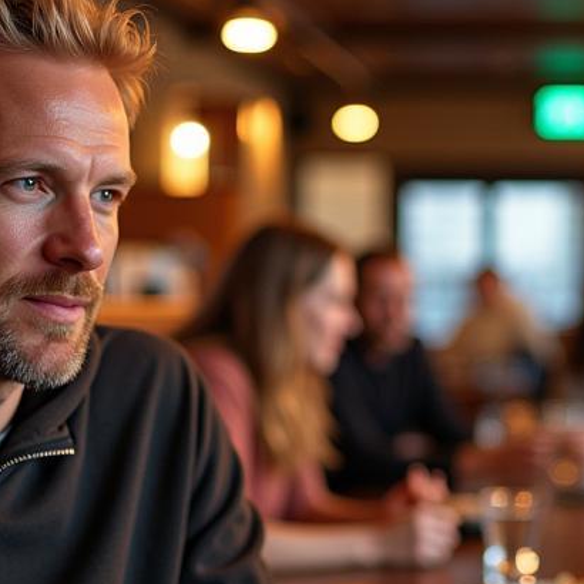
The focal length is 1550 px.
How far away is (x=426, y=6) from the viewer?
9.99m

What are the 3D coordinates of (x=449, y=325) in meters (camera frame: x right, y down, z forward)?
(1.44, 0.30, 14.22)

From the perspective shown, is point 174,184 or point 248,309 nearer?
point 248,309

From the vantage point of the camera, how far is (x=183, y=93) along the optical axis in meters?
11.0

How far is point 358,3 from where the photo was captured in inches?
394

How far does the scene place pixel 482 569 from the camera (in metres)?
2.85

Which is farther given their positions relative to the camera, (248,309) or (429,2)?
(429,2)

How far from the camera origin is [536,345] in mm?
10684

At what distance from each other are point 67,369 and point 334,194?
12783mm

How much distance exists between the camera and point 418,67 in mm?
12821

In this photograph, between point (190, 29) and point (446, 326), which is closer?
point (190, 29)

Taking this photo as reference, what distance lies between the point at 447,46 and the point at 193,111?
195cm

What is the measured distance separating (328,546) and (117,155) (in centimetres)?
127

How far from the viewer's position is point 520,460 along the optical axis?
13.5ft

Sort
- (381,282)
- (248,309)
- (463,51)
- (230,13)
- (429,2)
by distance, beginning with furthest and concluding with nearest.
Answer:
(463,51), (429,2), (230,13), (381,282), (248,309)

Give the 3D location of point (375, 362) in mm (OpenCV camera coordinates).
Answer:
(284, 240, 5331)

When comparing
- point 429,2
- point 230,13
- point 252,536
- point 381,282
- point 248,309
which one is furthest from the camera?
point 429,2

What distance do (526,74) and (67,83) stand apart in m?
11.9

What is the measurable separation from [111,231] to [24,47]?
8.3 inches

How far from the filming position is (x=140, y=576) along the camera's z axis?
1703 millimetres

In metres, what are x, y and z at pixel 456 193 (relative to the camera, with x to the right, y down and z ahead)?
(1.45, -0.87, 13.81)

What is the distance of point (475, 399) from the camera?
8474mm

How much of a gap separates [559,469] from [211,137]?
7157 millimetres
